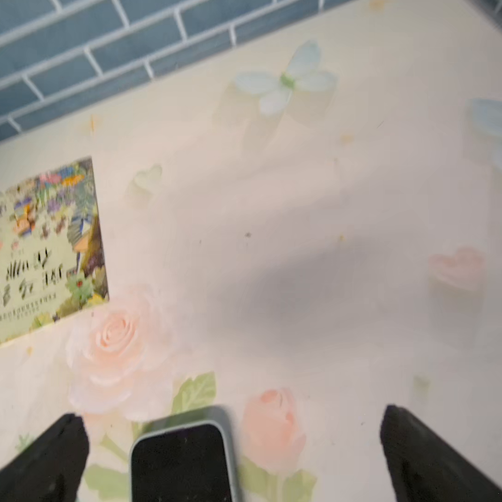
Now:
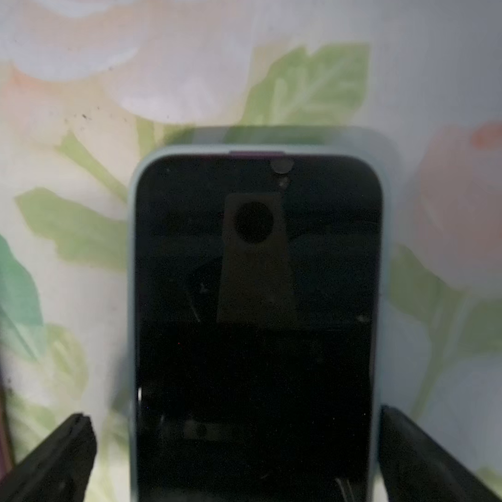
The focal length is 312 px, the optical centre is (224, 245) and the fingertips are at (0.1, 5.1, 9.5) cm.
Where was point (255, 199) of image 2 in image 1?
[176, 451]
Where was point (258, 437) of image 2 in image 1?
out of view
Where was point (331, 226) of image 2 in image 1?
[206, 457]
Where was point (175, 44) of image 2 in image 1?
[144, 387]
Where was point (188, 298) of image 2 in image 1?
out of view
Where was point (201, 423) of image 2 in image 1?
out of view
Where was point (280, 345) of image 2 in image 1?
out of view
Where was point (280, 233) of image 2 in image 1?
[187, 464]
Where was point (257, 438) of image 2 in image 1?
out of view
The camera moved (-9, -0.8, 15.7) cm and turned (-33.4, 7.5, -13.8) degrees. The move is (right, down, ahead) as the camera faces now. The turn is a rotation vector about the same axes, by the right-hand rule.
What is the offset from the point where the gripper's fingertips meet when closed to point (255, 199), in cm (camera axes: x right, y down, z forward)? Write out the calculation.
Same point in image 1: (176, 451)
Lens distortion: small
Without the rotation = (176, 451) rotated by (33.4, -7.5, 13.8) degrees = (122, 230)
Parallax in x = 122 - 255 = -133 px
Pixels from centre = 122 - 224 = -102 px
Depth = (focal length * move right - pixels from centre * move ahead) / parallax = (312 * (-9) - (-102) * 15.7) / (-133) = (-2808 - (-1601.4)) / (-133) = -1206.6 / (-133) = 9.1 cm
Right of the camera = (x - centre x) * depth / focal length = (255 - 224) * 9.1 / 312 = 0.9 cm
Down from the camera = (y - centre y) * depth / focal length = (199 - 245) * 9.1 / 312 = -1.3 cm
From the fingertips = (right, down, depth) - fingertips = (0.9, -1.3, 9.1) - (0.1, 5.1, 9.5) = (0.8, -6.4, -0.4) cm
If I closed now, would that point be between the fingertips? no
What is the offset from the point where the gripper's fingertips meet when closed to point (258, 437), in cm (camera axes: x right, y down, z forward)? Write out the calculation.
Same point in image 1: out of view, so can't triangulate
Depth ~ 9.7 cm
Right of the camera ~ 1.0 cm
Down from the camera ~ 5.6 cm
From the fingertips = (right, down, depth) - fingertips = (1.0, 5.6, 9.7) - (0.1, 5.1, 9.5) = (0.9, 0.5, 0.2) cm
If I closed now, would that point be between the fingertips? yes
